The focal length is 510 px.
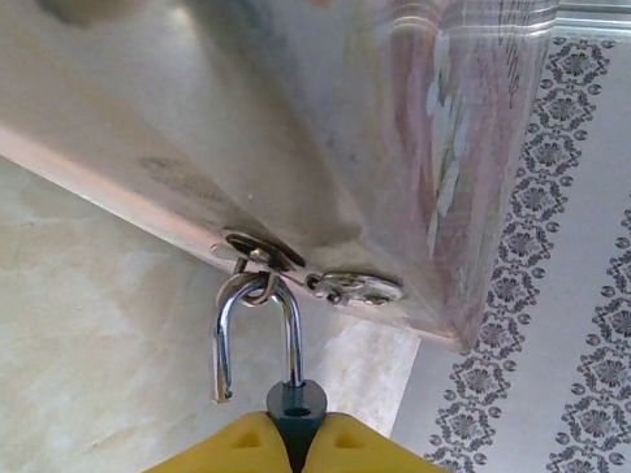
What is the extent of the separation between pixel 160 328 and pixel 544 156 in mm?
611

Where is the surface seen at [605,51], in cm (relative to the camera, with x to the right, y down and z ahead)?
(36.2, -23.1, 66.1)

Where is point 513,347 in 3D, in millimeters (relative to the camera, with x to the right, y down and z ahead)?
(242, 137, 632)

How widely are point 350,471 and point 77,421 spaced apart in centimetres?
11.6

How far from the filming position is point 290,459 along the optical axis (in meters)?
0.076

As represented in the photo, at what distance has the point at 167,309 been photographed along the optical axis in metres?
0.178

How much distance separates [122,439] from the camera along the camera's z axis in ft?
0.570

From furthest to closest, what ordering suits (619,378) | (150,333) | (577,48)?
(577,48)
(619,378)
(150,333)

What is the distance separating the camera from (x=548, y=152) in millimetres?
663

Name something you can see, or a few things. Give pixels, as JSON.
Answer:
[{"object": "pink tin", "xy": [405, 99]}, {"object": "hasp ring", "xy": [256, 255]}]

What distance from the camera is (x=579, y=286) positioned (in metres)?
0.619

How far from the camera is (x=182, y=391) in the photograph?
19.9 centimetres

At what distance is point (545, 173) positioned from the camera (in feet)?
2.163

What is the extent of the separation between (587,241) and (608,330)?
0.353 feet

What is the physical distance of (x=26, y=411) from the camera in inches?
5.30

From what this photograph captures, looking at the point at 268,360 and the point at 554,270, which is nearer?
the point at 268,360

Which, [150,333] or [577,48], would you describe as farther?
[577,48]

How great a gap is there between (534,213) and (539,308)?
0.390ft
